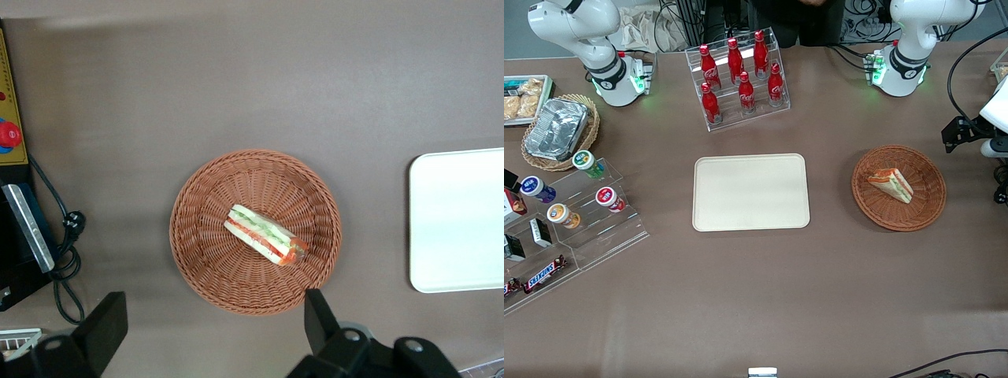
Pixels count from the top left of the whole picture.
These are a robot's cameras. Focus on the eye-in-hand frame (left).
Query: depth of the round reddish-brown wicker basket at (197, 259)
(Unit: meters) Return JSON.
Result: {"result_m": 0.560}
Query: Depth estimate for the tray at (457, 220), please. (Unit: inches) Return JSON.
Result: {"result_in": 22.2}
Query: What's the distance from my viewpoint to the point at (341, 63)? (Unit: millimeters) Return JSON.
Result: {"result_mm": 531}
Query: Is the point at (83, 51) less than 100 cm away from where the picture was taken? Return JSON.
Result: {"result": true}
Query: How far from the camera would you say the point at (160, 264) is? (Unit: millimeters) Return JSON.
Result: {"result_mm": 591}
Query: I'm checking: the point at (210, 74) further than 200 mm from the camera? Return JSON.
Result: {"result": true}
